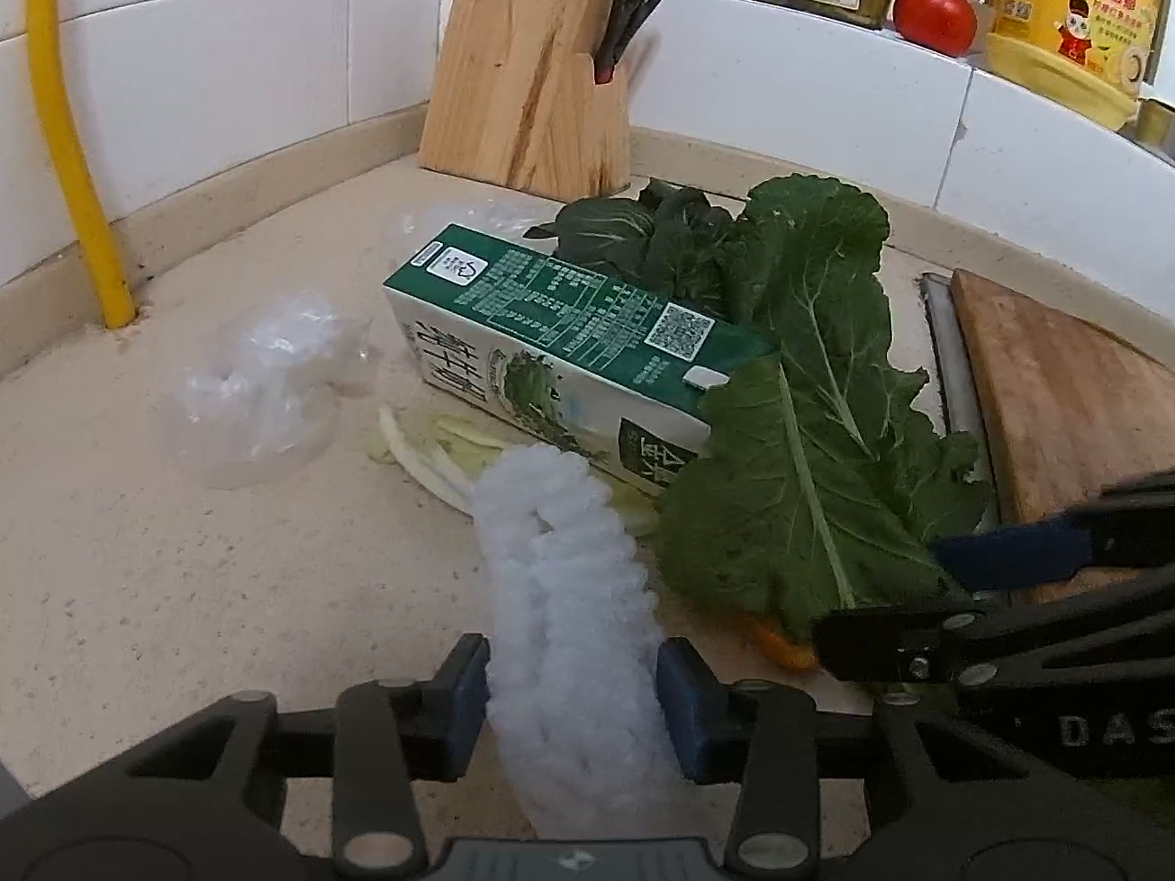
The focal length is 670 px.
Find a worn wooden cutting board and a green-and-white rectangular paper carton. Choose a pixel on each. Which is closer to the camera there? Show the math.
Worn wooden cutting board: at (1092, 412), depth ≈ 27.5 cm
Green-and-white rectangular paper carton: at (570, 340), depth ≈ 20.3 cm
Depths: 20.3 < 27.5
Closer: green-and-white rectangular paper carton
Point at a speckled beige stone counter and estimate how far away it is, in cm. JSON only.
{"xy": [75, 574], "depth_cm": 17.8}
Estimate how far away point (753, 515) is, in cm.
16.8
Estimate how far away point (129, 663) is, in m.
0.160
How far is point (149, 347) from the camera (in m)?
0.278
